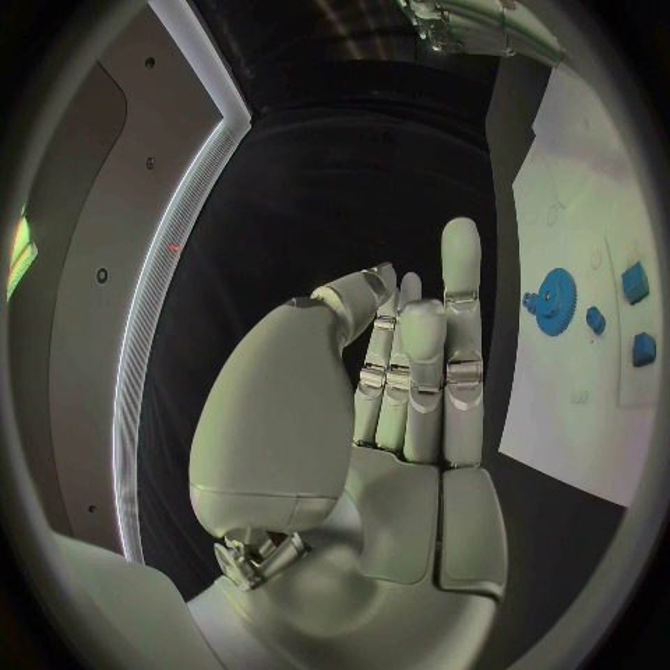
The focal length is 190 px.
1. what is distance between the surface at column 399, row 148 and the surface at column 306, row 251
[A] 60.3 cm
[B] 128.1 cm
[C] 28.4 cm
A
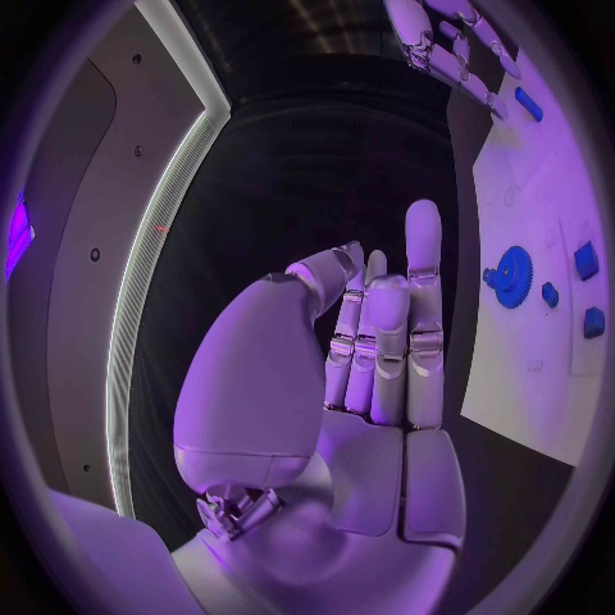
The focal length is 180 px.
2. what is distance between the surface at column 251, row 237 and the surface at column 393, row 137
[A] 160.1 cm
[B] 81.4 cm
B
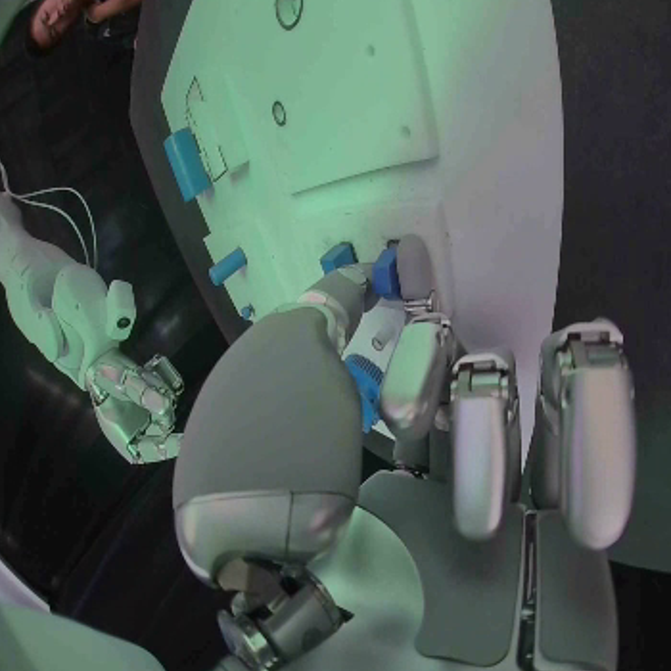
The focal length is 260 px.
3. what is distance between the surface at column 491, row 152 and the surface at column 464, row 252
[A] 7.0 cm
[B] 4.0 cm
B
